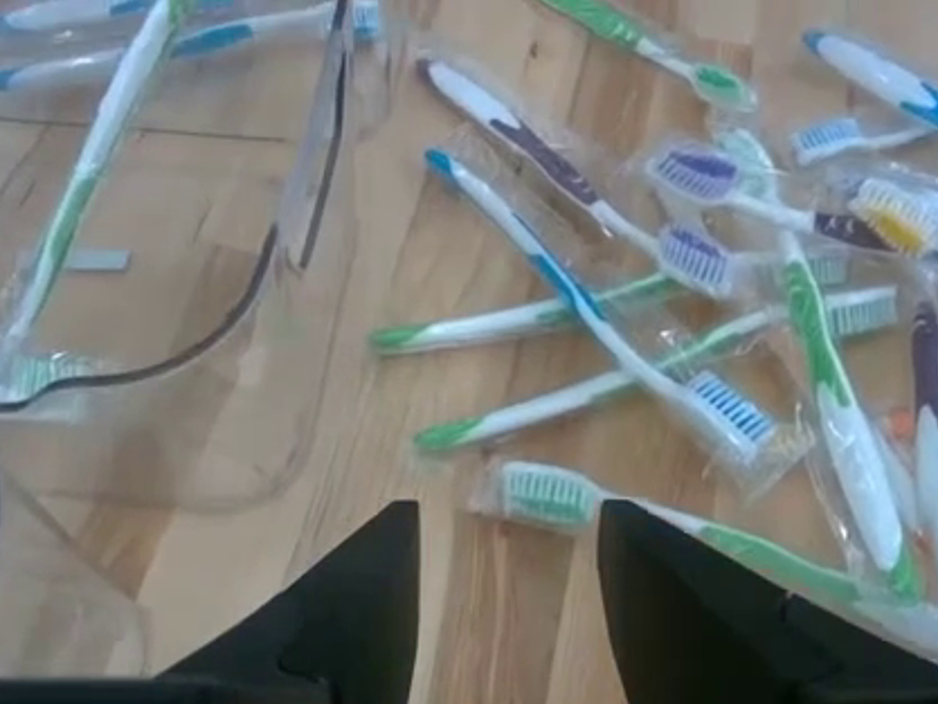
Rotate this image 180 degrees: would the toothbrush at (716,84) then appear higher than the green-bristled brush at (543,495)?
No.
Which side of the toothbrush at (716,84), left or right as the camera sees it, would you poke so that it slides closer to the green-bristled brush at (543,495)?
Right.
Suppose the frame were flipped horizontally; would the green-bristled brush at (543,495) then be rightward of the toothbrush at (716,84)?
Yes.
